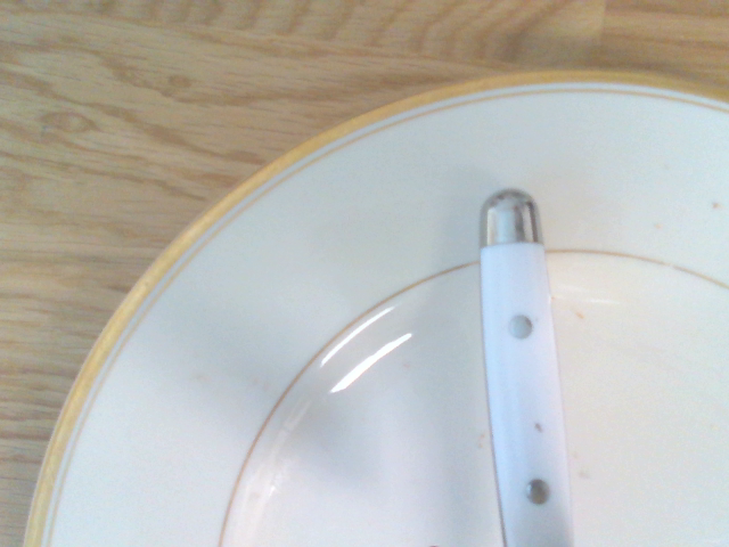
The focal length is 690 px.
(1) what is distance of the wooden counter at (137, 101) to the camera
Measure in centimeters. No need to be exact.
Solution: approx. 20 centimeters
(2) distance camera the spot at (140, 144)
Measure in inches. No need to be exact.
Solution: approx. 8 inches
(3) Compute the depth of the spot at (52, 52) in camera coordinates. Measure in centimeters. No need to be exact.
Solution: approx. 20 centimeters
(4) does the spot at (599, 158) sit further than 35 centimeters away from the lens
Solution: no
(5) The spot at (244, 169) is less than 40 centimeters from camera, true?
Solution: yes
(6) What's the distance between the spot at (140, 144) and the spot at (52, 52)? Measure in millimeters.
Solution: approx. 38 millimeters
